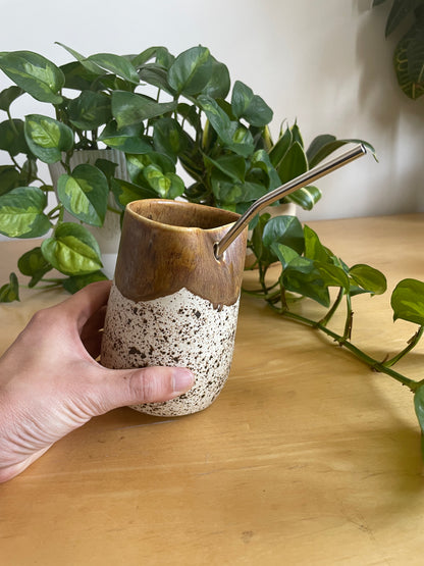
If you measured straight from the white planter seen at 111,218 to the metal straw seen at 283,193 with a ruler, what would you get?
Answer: My estimate is 32 centimeters.
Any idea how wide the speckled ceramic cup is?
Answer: Somewhere near 8 centimeters.
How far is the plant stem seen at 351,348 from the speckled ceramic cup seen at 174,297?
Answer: I get 21 centimeters.
